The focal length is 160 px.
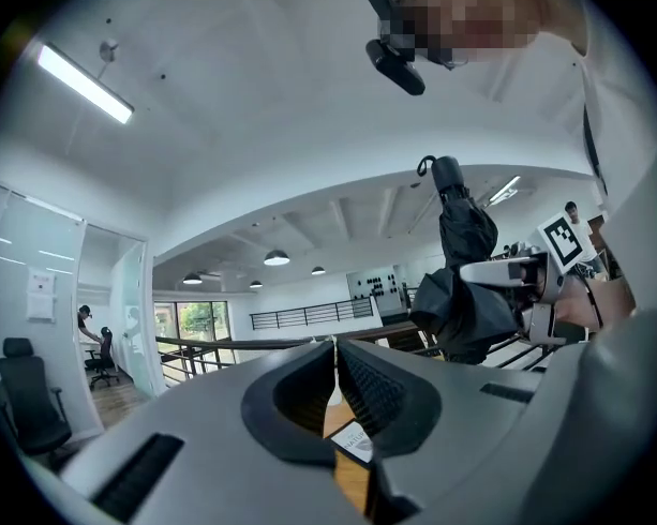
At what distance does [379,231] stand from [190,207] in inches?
251.91

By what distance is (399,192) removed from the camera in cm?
406.4

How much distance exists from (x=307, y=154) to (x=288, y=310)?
708.4 cm

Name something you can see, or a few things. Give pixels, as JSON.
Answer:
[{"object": "umbrella", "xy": [463, 286]}]

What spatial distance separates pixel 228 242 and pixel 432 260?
8446 mm

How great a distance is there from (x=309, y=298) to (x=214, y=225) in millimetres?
6400

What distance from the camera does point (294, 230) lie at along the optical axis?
5.182 metres

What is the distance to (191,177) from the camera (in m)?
1.778

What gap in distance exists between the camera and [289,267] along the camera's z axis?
7.500 meters

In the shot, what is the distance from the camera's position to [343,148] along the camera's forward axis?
4.263 ft

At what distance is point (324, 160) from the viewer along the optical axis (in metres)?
1.317

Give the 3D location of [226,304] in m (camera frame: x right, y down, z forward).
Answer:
(-4.884, 2.028, 6.875)

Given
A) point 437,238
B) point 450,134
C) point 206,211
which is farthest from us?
point 437,238

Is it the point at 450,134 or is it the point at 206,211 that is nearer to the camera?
the point at 450,134

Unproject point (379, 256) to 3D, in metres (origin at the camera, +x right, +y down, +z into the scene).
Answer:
(2.351, -0.273, 7.178)

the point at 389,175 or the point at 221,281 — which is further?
the point at 221,281

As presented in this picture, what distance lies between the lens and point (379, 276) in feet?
27.686

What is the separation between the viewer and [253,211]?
4.541ft
